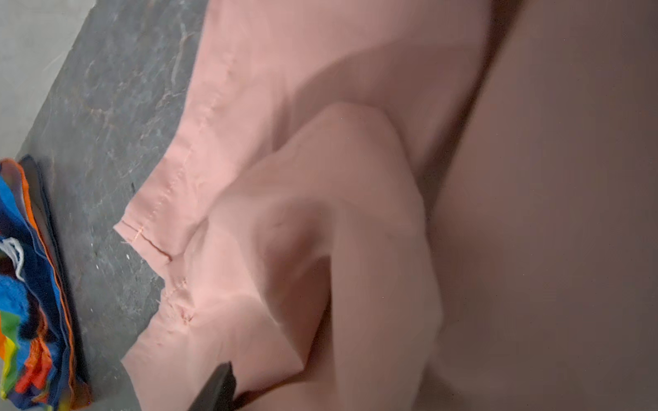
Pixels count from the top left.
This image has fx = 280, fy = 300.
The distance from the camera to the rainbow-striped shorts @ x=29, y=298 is 31.0 cm.
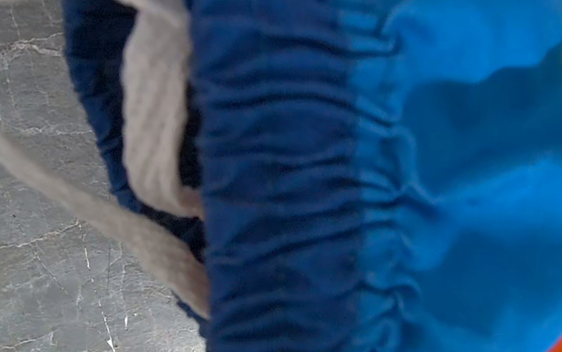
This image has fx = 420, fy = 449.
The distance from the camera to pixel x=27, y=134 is 18.2 cm.
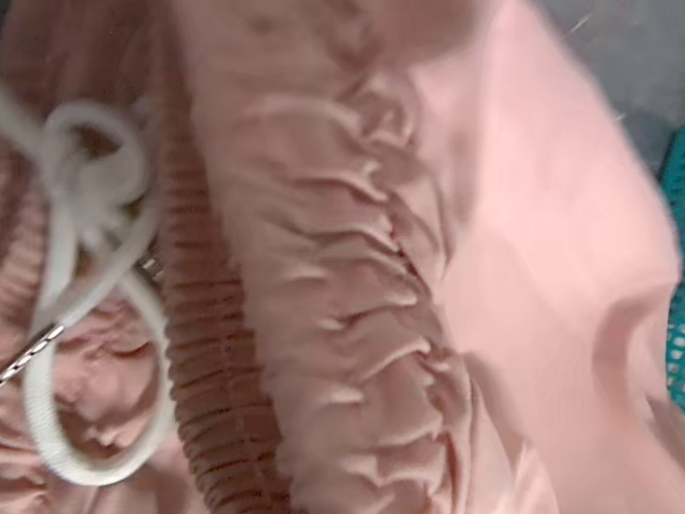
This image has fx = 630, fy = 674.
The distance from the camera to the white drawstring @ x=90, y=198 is 13.0 cm.
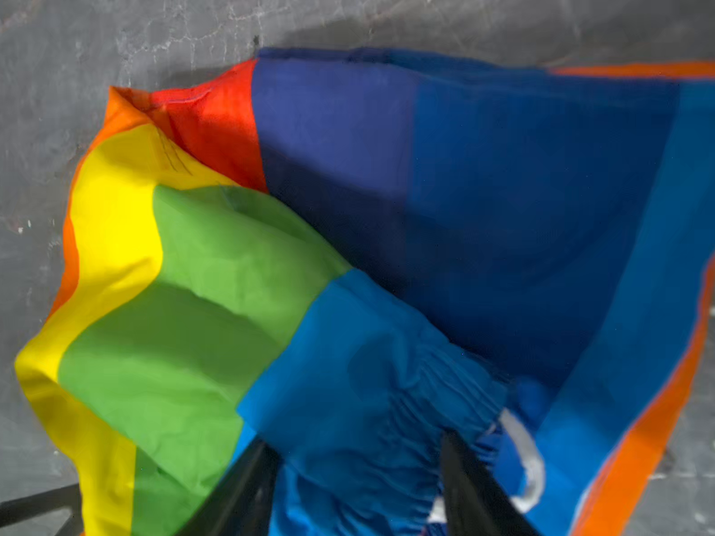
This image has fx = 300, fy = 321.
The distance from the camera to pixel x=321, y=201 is 14.2 cm.
